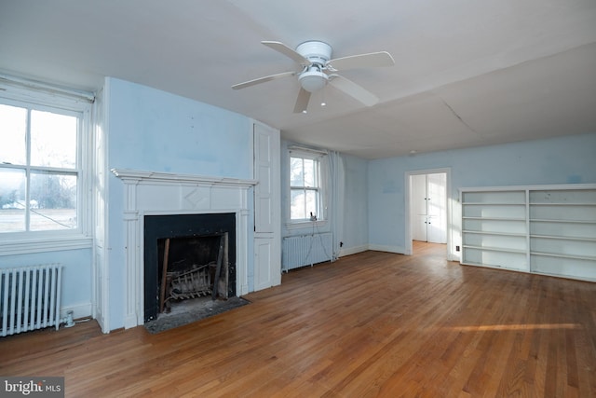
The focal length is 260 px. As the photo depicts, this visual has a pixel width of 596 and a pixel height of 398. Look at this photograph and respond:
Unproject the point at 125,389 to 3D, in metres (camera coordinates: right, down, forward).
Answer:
(-1.21, 1.33, 1.82)

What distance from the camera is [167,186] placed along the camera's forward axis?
2984 mm

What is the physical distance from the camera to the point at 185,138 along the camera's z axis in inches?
124

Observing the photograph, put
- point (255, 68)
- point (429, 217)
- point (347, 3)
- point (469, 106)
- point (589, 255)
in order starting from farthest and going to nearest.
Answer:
point (429, 217), point (589, 255), point (469, 106), point (255, 68), point (347, 3)

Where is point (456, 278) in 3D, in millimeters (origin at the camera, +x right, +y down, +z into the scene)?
(2764, 1378, 4520)

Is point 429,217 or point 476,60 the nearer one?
point 476,60

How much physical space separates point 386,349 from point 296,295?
63.7 inches

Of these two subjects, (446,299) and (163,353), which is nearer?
(163,353)

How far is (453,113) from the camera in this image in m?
3.55

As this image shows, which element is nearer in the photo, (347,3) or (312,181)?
(347,3)

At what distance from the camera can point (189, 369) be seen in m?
2.04

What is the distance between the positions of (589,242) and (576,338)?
3.11m

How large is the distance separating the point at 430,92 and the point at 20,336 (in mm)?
4907

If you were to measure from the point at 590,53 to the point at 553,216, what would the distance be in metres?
3.75

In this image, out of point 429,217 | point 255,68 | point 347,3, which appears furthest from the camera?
point 429,217

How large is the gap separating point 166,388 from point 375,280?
345 centimetres

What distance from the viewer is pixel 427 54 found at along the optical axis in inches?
87.1

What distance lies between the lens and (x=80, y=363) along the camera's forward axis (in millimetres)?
2123

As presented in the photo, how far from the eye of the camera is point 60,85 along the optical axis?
2852 millimetres

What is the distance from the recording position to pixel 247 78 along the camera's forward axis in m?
2.62

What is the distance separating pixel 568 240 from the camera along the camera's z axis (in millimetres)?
4633

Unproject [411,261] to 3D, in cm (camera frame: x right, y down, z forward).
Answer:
(254, 140, 583)

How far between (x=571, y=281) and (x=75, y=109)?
7627 mm
